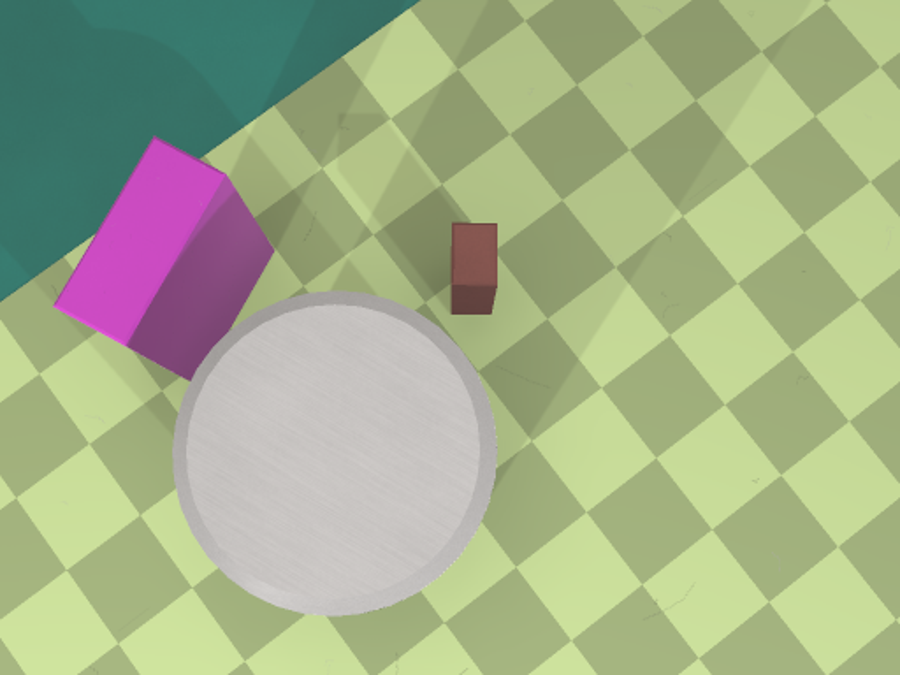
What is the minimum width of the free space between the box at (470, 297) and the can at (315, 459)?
1.9 centimetres
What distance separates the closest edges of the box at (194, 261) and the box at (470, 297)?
5.7 centimetres
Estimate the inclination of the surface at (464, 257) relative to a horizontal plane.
0°
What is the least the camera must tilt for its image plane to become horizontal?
9°
